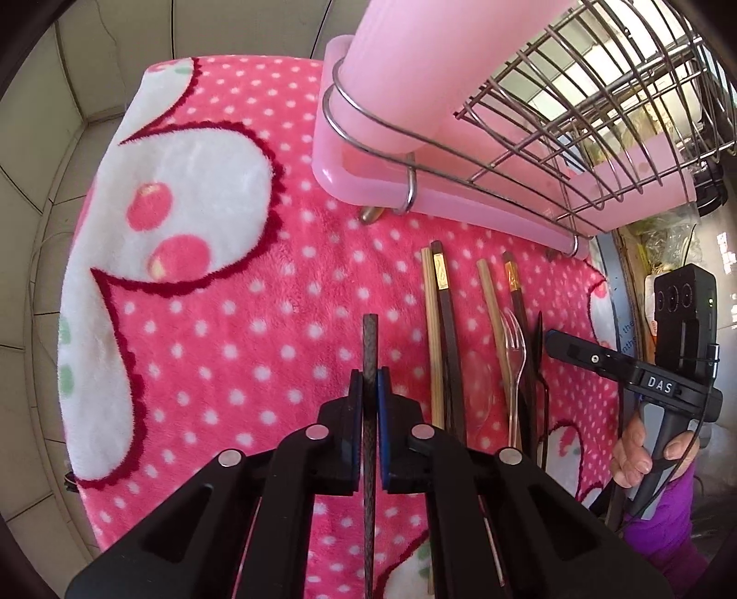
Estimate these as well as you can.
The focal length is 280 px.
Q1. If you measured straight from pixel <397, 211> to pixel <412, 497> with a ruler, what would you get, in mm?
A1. 162 mm

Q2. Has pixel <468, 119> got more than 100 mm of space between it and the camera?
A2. Yes

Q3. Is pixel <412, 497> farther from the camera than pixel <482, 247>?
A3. No

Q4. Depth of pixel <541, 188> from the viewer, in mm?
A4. 186 mm

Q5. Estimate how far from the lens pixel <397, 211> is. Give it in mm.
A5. 143 mm

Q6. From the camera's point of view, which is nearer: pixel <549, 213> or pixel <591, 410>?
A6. Pixel <549, 213>

